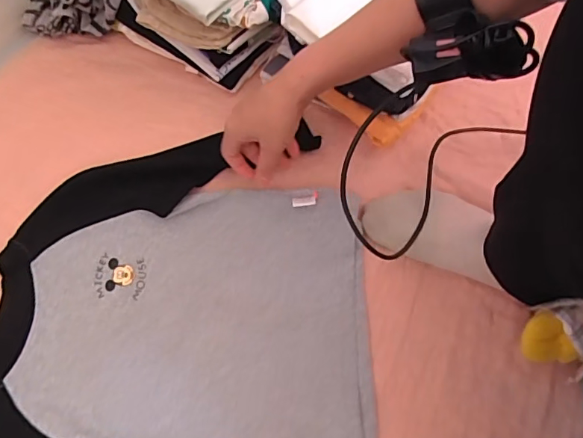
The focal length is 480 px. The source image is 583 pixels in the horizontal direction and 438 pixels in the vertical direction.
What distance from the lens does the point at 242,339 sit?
1.641 ft

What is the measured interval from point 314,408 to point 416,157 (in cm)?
30.8

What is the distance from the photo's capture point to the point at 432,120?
0.624 m

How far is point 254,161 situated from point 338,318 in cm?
19.0

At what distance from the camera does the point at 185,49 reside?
1.873 ft

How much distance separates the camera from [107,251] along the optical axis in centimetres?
51.6

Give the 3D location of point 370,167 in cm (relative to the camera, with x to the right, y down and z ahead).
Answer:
(9.5, -6.4, 59.2)

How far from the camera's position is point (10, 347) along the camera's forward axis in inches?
18.54

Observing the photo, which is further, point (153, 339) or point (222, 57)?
point (222, 57)

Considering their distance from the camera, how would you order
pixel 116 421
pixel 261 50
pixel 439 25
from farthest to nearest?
pixel 261 50 → pixel 116 421 → pixel 439 25

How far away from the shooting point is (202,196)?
0.542 meters

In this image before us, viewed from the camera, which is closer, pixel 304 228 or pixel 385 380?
pixel 385 380

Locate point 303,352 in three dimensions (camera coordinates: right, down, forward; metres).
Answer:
(0.010, 0.130, 0.500)

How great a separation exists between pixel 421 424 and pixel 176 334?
249mm

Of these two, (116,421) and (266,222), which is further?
(266,222)

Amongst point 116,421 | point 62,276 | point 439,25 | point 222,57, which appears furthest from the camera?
point 222,57

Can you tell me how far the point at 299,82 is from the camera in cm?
41.3

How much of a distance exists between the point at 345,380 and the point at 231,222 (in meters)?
0.198

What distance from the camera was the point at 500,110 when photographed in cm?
63.4

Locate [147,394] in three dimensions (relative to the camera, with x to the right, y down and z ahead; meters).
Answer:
(-0.139, 0.165, 0.472)

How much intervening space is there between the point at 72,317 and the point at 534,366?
0.469 metres

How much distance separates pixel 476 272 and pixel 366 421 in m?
0.191

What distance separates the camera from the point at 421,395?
50.0cm
